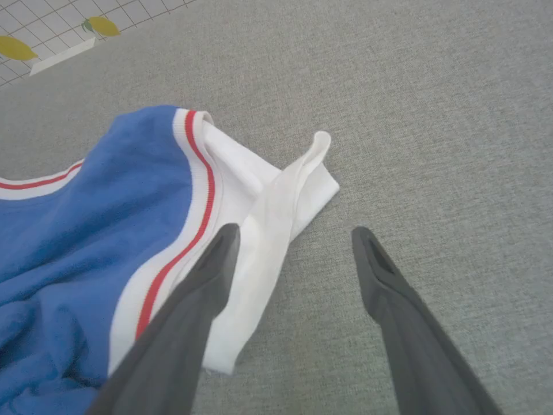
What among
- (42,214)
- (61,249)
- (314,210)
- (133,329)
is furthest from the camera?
(42,214)

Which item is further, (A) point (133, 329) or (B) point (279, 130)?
(B) point (279, 130)

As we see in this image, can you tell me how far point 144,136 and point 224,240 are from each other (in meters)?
0.09

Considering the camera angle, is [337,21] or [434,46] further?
[337,21]

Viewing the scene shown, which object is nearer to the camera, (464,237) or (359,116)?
(464,237)

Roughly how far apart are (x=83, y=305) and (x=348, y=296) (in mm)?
121

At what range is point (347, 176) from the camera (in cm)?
15.5

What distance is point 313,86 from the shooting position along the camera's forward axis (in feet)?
0.61

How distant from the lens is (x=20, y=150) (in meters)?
0.25

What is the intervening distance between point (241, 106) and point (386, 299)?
0.16m

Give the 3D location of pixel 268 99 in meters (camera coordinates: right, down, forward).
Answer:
(-0.005, -0.073, 0.190)

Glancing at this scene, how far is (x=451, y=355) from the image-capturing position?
58 mm

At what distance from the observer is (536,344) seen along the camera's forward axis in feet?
0.36

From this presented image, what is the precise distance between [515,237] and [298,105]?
13.6 centimetres

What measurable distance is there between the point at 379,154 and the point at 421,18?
0.370ft

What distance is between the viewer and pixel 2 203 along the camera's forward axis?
217mm

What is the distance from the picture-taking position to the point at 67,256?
0.558 ft

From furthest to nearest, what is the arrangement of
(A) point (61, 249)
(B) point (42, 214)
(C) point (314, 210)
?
(B) point (42, 214) > (A) point (61, 249) > (C) point (314, 210)

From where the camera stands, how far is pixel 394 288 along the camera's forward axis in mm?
76

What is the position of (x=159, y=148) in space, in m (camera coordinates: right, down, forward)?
(-0.063, -0.032, 0.155)

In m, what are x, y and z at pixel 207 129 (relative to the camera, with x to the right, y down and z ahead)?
(-0.035, -0.040, 0.146)

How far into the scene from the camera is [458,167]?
14.2cm

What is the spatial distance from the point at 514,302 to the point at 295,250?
0.324 ft
